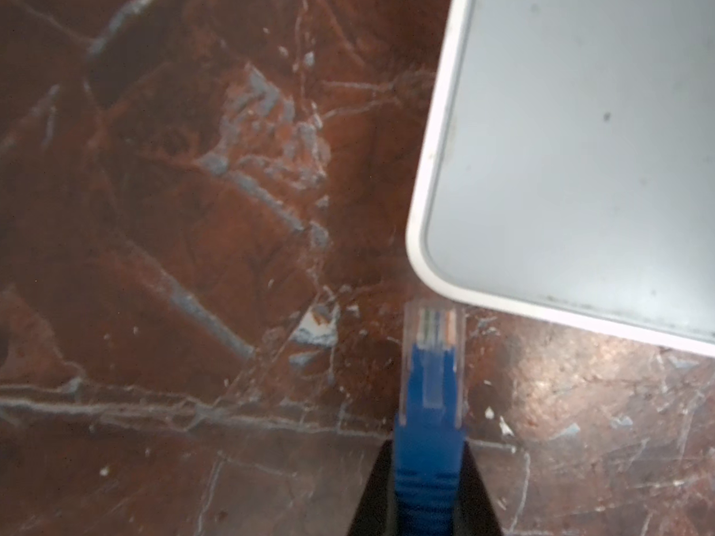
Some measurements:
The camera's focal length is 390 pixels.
**By how much does the camera's distance to the spot at (231,355) exceed its distance to the white switch at pixel (685,105)?**
48 millimetres

**Are the camera and the blue connector at pixel (432,376) separated by more than 29 millimetres? Answer yes or no.**
yes

**Distance, the white switch at pixel (685,105) to the blue connector at pixel (432,376)?**
62 millimetres

**camera to the spot at (643,228) longer than camera to the spot at (242,471)? Answer yes or no.**
no

**How far is the spot at (17,460) from me, looking through this camera?**
118 millimetres

**Depth order question: does the spot at (181,81) come after the spot at (555,307) going away from the camera? Answer yes or no.**
yes

**How far is the spot at (279,232) from me, looking through this camera?**
94 millimetres

**I need the actual distance from the spot at (17,460) to the spot at (279,232), not the on-screen one.**
87 millimetres

